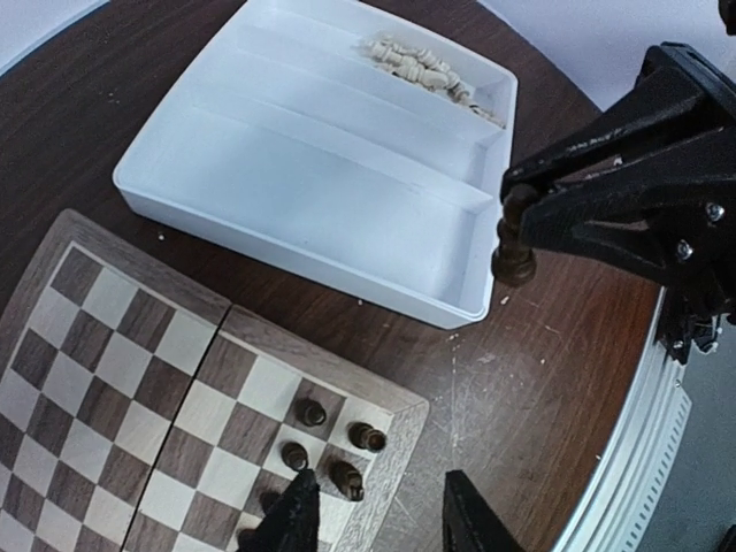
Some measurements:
The depth of the spot at (380, 179) is 12.0 in.
The z-distance from the camera to the spot at (110, 62) is 10.3 in.
In camera coordinates, the spot at (504, 438) has a depth of 11.1 in.
The spot at (79, 380) has a depth from the camera of 7.2 in.
